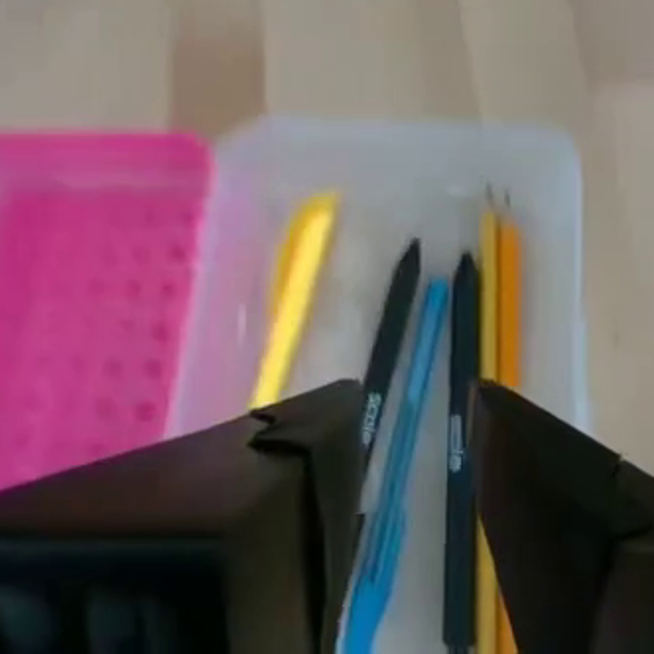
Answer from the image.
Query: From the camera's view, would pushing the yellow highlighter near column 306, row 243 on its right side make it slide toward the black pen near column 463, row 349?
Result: no
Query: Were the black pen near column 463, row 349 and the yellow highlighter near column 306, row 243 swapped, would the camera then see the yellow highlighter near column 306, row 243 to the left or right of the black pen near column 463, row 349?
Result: right
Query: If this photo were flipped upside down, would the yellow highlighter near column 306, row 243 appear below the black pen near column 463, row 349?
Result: yes
